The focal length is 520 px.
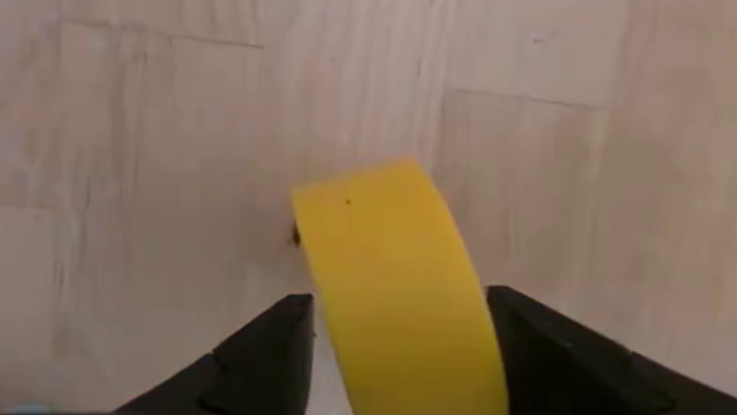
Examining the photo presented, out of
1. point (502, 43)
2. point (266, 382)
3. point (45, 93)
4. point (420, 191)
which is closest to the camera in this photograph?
point (266, 382)

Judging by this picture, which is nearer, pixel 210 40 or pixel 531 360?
pixel 531 360

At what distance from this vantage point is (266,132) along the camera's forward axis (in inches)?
5.00

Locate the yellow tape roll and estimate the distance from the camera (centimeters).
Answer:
(402, 314), 8.1 centimeters

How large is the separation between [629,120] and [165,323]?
5.36 inches

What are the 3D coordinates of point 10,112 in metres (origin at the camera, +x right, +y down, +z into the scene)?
(-0.083, -0.022, 0.115)

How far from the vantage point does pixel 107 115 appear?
0.392ft

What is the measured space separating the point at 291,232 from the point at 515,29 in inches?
3.10

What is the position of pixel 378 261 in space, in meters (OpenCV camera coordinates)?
(0.002, 0.009, 0.083)

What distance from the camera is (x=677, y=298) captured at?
15.5cm

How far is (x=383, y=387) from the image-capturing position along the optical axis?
79 millimetres

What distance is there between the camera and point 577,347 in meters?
0.076

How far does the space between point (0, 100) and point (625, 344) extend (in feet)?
0.583

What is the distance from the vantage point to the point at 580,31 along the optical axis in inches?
5.53

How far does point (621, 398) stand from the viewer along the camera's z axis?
62 mm

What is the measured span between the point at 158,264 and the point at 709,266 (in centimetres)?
15.7

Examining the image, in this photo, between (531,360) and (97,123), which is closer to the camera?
(531,360)

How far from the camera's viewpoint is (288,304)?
95 mm
